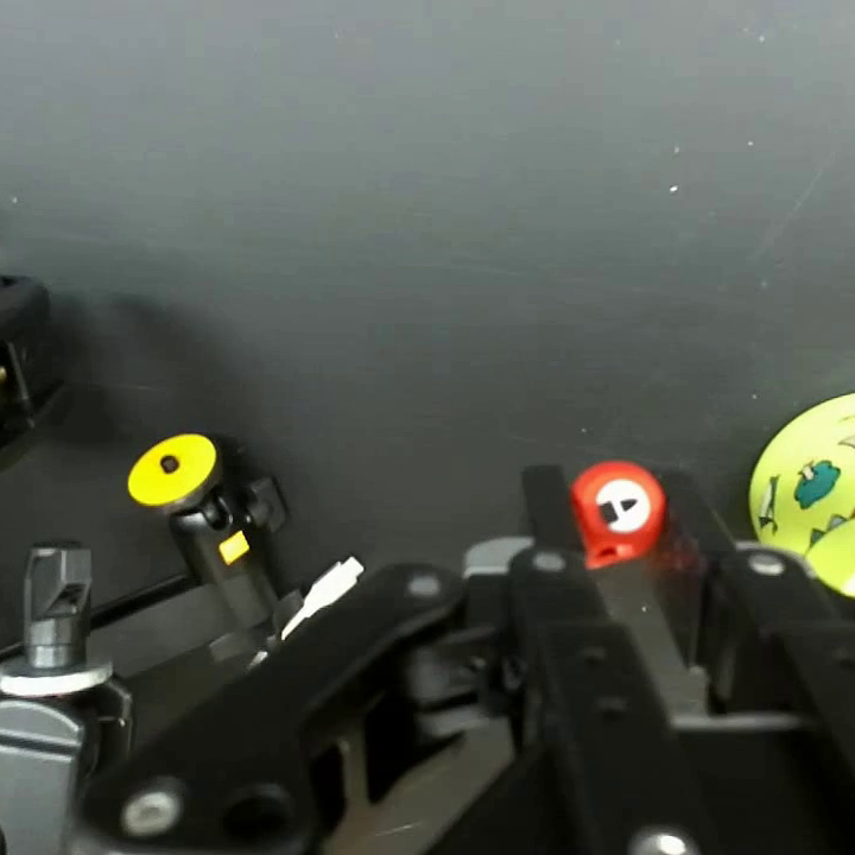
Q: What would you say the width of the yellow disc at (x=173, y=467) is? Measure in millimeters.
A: Best guess: 34 millimeters.
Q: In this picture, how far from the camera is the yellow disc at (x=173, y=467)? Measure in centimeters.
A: 32 centimeters, roughly.
